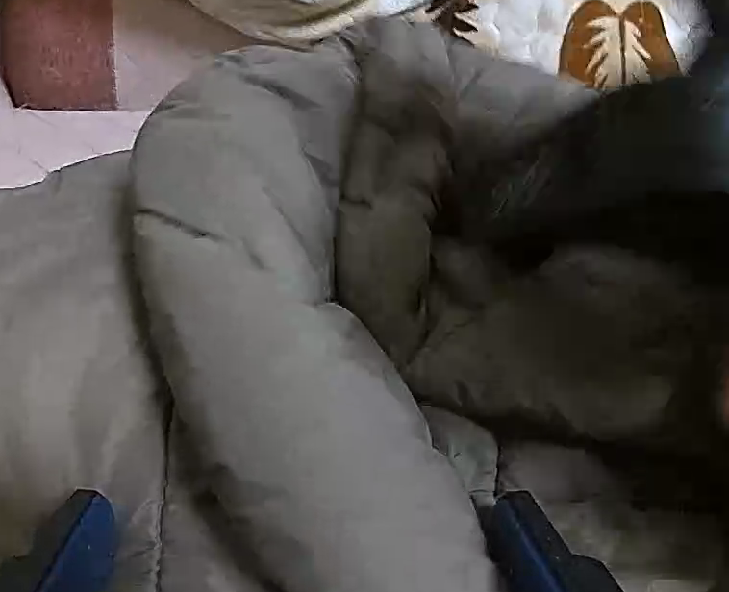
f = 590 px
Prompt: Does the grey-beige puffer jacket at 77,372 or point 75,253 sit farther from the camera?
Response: point 75,253

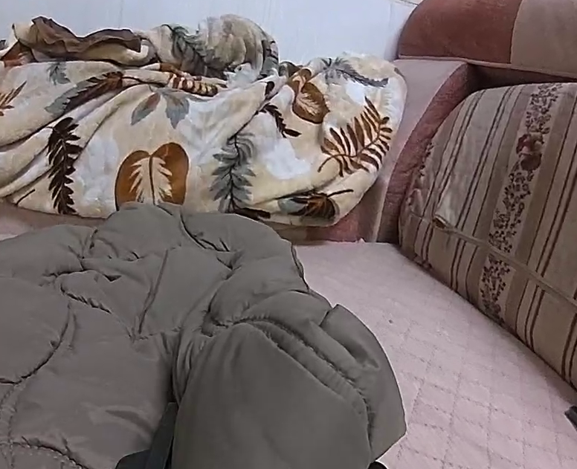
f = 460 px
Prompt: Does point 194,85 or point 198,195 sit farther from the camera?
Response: point 194,85

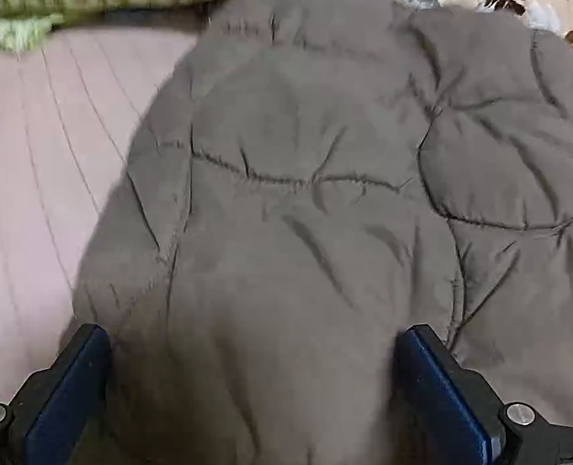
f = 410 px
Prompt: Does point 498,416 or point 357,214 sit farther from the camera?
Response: point 357,214

